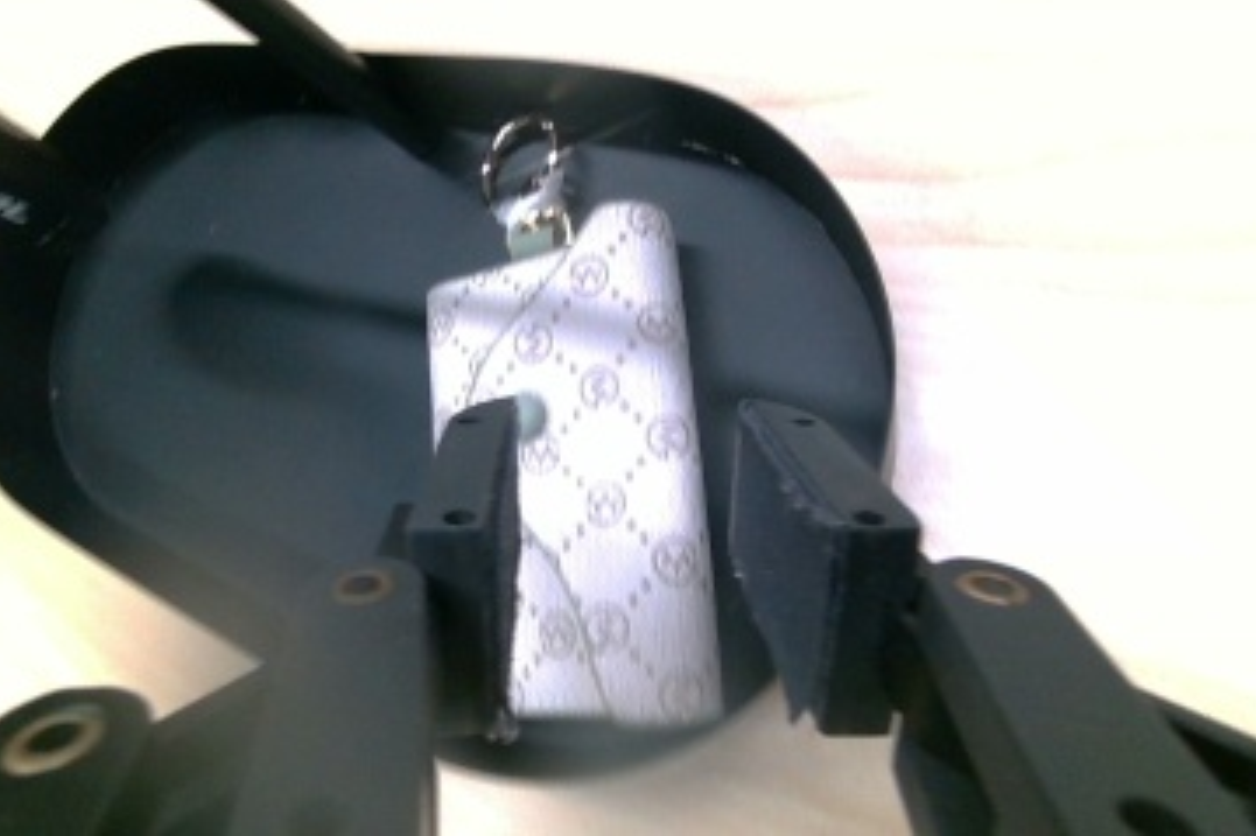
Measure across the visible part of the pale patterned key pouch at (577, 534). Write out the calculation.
Actual size: about 10.4 cm
Endpoints: (546, 253), (598, 719)
Apparent size = sqrt((598 - 546)^2 + (719 - 253)^2) = 469 px
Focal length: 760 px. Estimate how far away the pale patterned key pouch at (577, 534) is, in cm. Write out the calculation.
Distance = focal length * actual size / apparent size = 760 * 10.4 / 469 = 16.9 cm
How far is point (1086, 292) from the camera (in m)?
0.146
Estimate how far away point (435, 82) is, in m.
0.198
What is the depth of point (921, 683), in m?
0.069
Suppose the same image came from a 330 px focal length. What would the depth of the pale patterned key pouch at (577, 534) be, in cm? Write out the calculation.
Distance = focal length * actual size / apparent size = 330 * 10.4 / 469 = 7.3 cm
